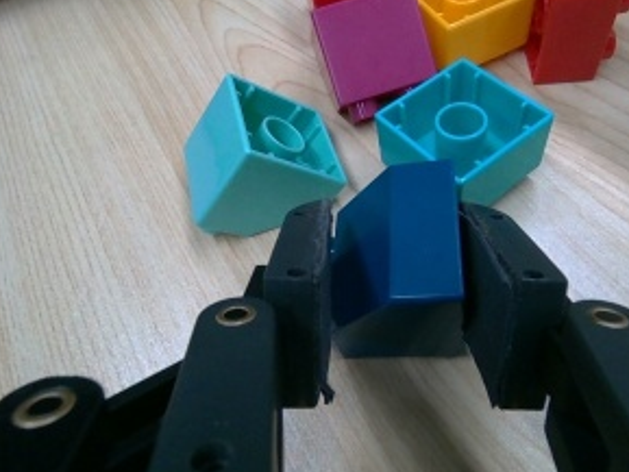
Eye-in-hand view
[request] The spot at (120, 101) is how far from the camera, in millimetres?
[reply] 184 mm.
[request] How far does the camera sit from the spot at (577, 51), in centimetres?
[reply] 13.2 cm.
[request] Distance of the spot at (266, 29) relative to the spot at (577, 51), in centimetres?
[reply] 11.7 cm.
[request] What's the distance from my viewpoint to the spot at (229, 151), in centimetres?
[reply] 11.8 cm.
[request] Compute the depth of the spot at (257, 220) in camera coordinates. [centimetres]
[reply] 13.1 cm.
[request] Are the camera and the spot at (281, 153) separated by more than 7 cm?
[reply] Yes.
